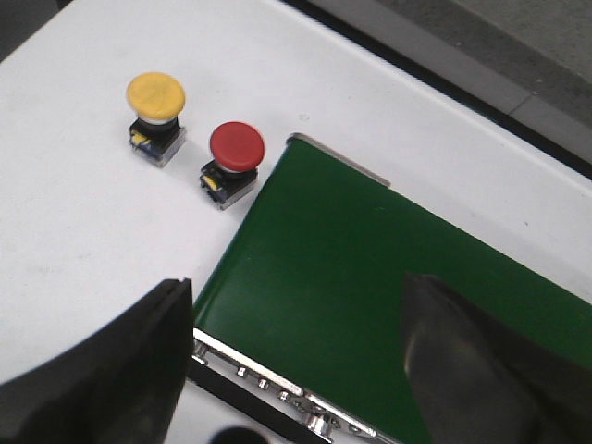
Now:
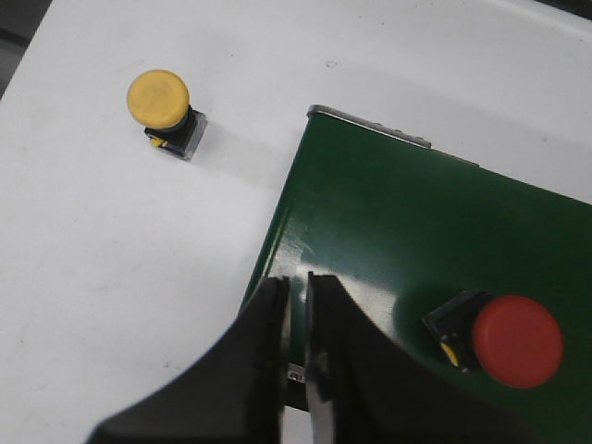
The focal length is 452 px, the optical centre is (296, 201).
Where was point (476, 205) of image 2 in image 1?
[422, 241]
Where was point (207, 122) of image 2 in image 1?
[185, 140]
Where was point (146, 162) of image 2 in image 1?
[118, 162]
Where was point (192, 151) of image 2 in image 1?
[167, 159]
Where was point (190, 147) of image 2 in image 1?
[167, 154]
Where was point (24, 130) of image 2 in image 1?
[0, 108]
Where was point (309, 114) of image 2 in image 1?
[289, 140]
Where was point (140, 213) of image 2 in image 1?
[100, 207]
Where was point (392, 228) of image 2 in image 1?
[350, 246]
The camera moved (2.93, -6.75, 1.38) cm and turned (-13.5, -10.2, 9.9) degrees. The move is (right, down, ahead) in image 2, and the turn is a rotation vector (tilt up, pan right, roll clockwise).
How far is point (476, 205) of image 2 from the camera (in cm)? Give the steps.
Match in image 1: (422, 241)
Lens distortion: small
With the camera's turn undone = (422, 241) rotated by (13.5, 10.2, -9.9) degrees = (513, 101)
Disparity in y = 101 - 205 = -104 px
Pixels from centre = 101 - 201 = -100 px
Depth = (focal length × move down - pixels from centre × move ahead) / disparity = (452 × (-6.75) - (-100) × 1.38) / (-104) = (-3051 - (-138)) / (-104) = -2913 / (-104) = 28.0 cm
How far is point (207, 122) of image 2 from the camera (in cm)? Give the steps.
Match in image 1: (185, 140)
Lens distortion: small
With the camera's turn undone = (185, 140) rotated by (13.5, 10.2, -9.9) degrees = (245, 44)
Disparity in y = 44 - 122 = -78 px
Pixels from centre = 44 - 201 = -157 px
Depth = (focal length × move down - pixels from centre × move ahead) / disparity = (452 × (-6.75) - (-157) × 1.38) / (-78) = (-3051 - (-216.66)) / (-78) = -2834.34 / (-78) = 36.3 cm
